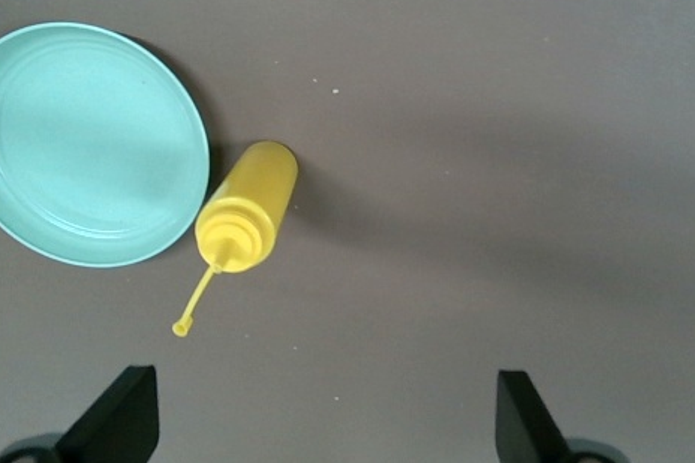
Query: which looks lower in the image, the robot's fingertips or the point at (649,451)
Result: The point at (649,451) is lower in the image.
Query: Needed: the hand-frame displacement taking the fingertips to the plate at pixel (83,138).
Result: 22.0 cm to the left, 5.1 cm up and 31.5 cm forward from the fingertips.
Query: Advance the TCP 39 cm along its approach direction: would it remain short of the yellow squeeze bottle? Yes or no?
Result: no
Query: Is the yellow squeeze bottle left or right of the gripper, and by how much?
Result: For the yellow squeeze bottle: 6.5 cm to the left.
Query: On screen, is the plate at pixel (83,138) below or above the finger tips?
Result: In the photo, the plate at pixel (83,138) is above the finger tips.
